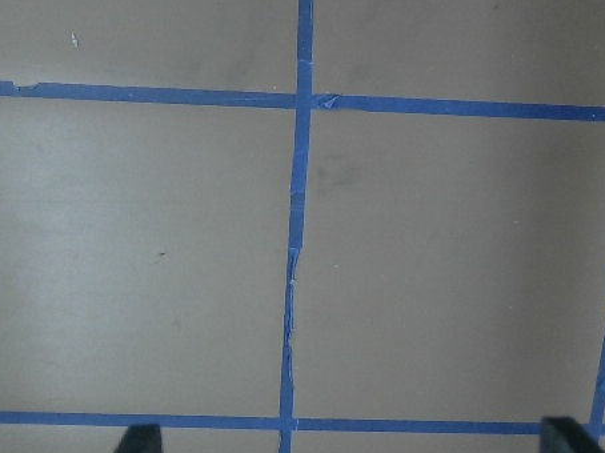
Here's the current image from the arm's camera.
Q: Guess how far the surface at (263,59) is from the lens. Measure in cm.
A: 40.5 centimeters
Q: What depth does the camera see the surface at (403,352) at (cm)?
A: 46.0 centimeters
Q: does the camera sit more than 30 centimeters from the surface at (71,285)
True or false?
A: True
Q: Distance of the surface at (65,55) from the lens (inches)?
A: 15.7 inches
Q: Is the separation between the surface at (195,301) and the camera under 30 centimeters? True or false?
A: False
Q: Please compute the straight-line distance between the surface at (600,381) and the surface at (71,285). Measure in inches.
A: 15.6 inches
